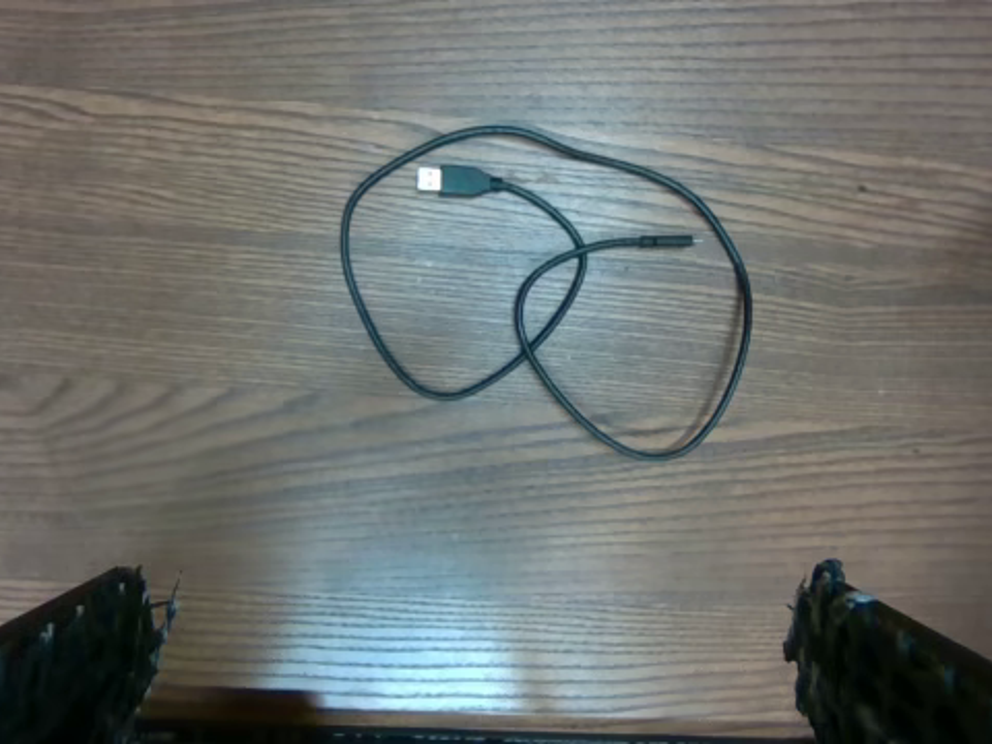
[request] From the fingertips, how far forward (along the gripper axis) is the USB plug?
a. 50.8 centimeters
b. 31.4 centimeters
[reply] b. 31.4 centimeters
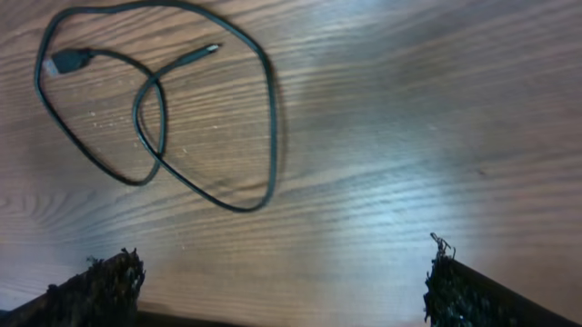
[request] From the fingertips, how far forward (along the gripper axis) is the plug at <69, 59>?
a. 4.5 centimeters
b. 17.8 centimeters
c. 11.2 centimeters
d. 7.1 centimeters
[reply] b. 17.8 centimeters
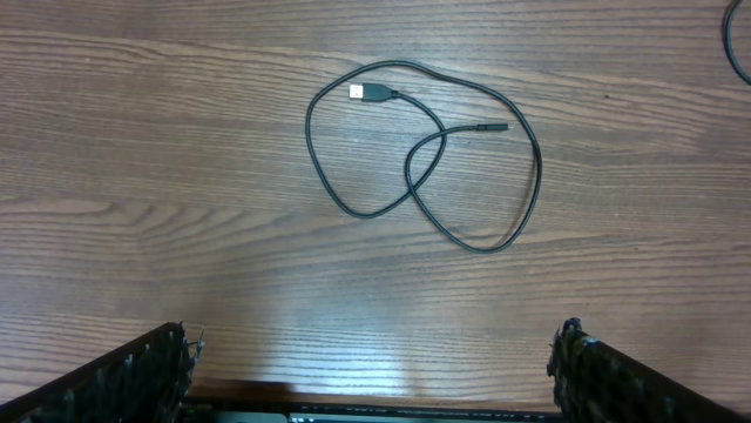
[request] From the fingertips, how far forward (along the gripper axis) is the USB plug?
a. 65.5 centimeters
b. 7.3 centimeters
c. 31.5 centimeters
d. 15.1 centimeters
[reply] c. 31.5 centimeters
